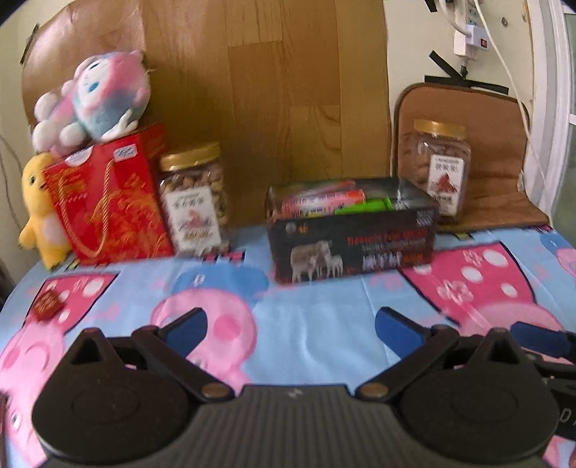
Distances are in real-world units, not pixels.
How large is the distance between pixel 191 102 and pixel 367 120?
0.297m

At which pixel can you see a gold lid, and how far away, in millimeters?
(190, 156), 306 millimeters

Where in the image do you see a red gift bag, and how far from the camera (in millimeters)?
[108,201], 312 millimeters

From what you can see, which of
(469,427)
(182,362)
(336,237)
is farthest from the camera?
(336,237)

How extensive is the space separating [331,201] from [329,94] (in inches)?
7.36

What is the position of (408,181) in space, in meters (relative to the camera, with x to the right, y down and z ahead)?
(0.161, -0.093, 0.349)

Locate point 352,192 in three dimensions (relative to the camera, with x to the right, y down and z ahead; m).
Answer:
(0.081, -0.076, 0.363)

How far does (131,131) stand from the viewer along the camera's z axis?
0.283 m

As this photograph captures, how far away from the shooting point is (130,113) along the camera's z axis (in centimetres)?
28.1

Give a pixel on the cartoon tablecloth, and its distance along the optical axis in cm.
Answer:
(316, 302), 27.6 cm

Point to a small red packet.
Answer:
[49,305]

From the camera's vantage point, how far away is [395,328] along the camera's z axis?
0.385ft

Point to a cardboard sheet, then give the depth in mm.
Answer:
(259, 90), 373 mm

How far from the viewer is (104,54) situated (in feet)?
0.835

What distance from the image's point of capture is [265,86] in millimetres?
369

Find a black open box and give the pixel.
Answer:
(354, 241)

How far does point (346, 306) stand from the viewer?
0.874ft

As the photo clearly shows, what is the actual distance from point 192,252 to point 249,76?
28.6cm

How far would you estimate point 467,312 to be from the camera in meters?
0.235

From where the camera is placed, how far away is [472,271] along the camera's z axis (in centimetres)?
28.6

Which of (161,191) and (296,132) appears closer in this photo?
(161,191)

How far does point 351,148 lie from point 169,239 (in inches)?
13.15

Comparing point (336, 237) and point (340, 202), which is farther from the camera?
point (340, 202)
